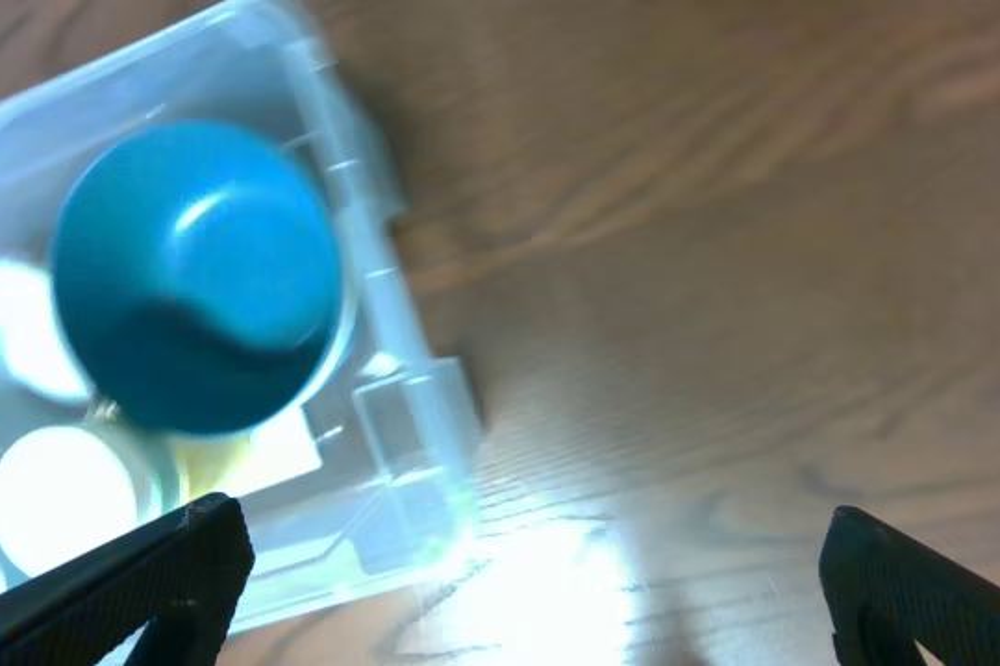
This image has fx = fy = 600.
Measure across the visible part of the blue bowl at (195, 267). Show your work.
Real span ≈ 16.7 cm
Edge pixels: (155, 128), (237, 428)
Apparent span = √((237 - 155)² + (428 - 128)²) = 311 px
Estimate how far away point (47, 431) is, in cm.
30.0
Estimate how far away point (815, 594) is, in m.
0.381
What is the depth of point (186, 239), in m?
0.378
